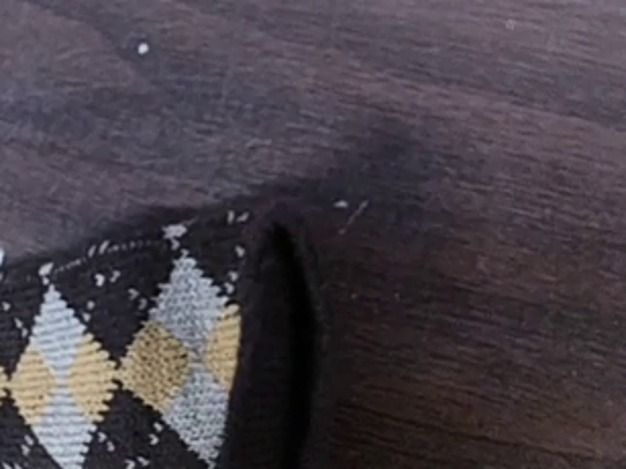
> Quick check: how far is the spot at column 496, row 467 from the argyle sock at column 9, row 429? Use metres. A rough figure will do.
Going straight from the spot at column 496, row 467 to the argyle sock at column 9, row 429 covers 0.09 metres.
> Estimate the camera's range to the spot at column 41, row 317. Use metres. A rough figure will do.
The distance between the lens and the spot at column 41, row 317 is 0.12 metres.
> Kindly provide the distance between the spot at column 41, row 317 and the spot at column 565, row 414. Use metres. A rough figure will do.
The spot at column 41, row 317 and the spot at column 565, row 414 are 0.09 metres apart.
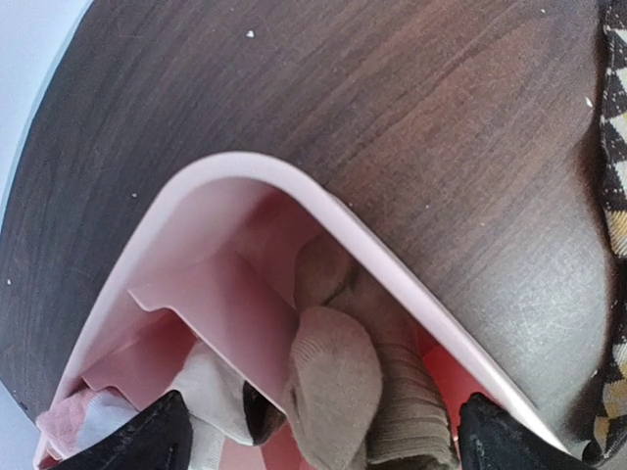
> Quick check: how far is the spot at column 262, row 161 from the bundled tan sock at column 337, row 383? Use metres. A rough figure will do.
Going straight from the spot at column 262, row 161 to the bundled tan sock at column 337, row 383 covers 0.06 metres.
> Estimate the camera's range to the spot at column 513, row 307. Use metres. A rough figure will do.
The distance between the lens and the spot at column 513, row 307 is 0.15 metres.
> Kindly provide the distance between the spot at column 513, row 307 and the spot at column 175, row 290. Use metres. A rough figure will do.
The spot at column 513, row 307 and the spot at column 175, row 290 are 0.16 metres apart.
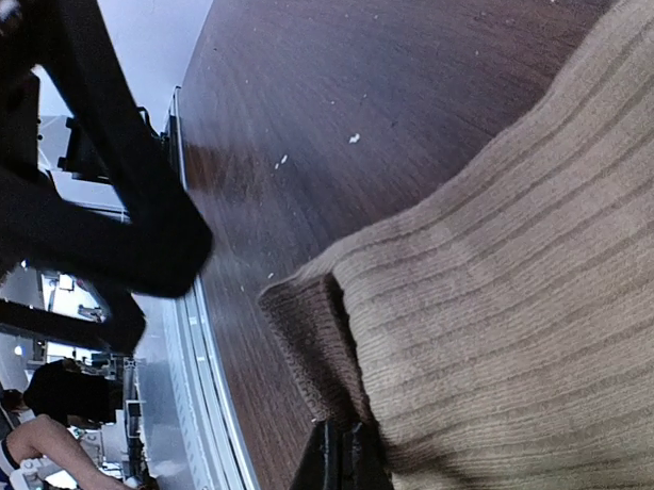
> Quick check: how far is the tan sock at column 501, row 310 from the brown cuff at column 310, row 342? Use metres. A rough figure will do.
Going straight from the tan sock at column 501, row 310 to the brown cuff at column 310, row 342 covers 0.06 metres.
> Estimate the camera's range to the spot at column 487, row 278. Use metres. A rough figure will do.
The distance between the lens and the spot at column 487, row 278 is 0.07 metres.
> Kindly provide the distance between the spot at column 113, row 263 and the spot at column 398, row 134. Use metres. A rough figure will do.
The spot at column 113, row 263 and the spot at column 398, row 134 are 0.08 metres apart.
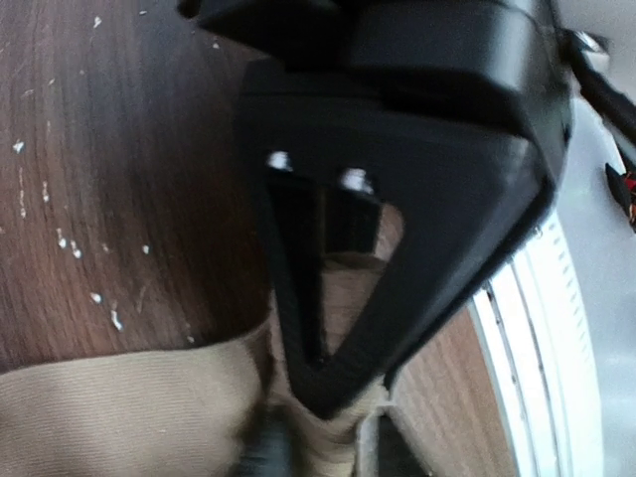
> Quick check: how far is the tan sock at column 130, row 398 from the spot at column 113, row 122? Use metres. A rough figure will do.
Going straight from the tan sock at column 130, row 398 to the spot at column 113, row 122 covers 0.09 metres.
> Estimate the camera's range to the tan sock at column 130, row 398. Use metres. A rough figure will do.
The distance between the lens and the tan sock at column 130, row 398 is 0.08 metres.
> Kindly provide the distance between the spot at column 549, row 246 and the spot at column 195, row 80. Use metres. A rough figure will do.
The spot at column 549, row 246 and the spot at column 195, row 80 are 0.23 metres apart.
